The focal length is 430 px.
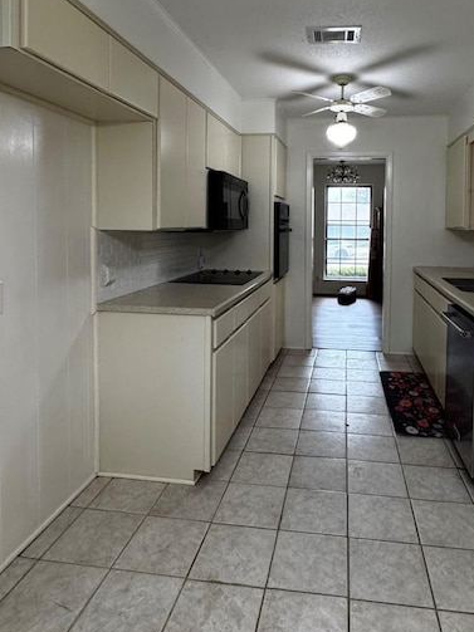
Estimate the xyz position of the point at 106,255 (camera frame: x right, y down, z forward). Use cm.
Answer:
(-72, -37, 252)

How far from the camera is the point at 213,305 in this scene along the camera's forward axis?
2402 millimetres

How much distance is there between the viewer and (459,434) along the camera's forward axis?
8.12 feet

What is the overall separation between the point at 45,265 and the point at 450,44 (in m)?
2.62

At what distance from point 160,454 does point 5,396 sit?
90 centimetres

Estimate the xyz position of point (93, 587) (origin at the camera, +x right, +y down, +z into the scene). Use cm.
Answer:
(-51, 98, 191)

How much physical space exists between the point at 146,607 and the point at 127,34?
230 cm

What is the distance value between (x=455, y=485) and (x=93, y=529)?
180cm

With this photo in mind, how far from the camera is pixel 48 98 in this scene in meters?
1.84

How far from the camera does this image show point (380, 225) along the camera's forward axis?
7700mm

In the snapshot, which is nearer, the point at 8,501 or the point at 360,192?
the point at 8,501

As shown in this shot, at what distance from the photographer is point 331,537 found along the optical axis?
208 centimetres

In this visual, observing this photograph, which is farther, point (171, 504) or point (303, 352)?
point (303, 352)

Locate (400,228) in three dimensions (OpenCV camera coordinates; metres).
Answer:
(1.75, -0.95, 4.29)

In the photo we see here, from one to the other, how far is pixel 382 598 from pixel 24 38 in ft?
7.49

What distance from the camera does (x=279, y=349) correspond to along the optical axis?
4.68m

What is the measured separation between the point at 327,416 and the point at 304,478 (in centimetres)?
78

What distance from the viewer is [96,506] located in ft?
7.88

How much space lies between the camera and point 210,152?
303cm

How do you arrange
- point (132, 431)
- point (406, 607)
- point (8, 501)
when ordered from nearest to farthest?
1. point (406, 607)
2. point (8, 501)
3. point (132, 431)

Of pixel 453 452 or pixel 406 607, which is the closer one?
pixel 406 607

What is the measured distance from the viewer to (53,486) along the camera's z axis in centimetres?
231

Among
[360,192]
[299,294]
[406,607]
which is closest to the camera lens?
[406,607]
